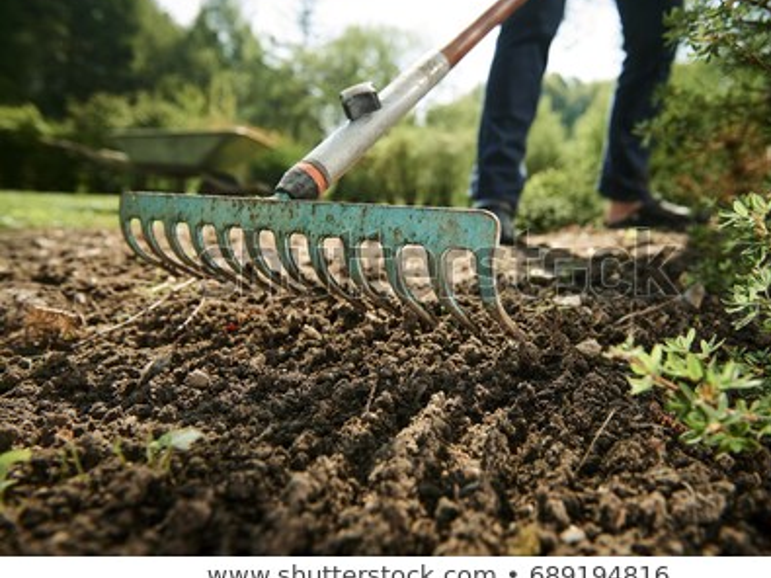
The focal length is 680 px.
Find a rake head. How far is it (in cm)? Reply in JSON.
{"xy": [311, 264], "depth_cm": 55.1}
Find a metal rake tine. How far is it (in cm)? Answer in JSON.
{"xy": [492, 293], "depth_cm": 49.7}
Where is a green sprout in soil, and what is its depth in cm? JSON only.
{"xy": [170, 446], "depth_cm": 40.2}
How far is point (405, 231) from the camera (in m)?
0.50
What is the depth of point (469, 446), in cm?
42.8
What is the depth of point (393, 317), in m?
0.57
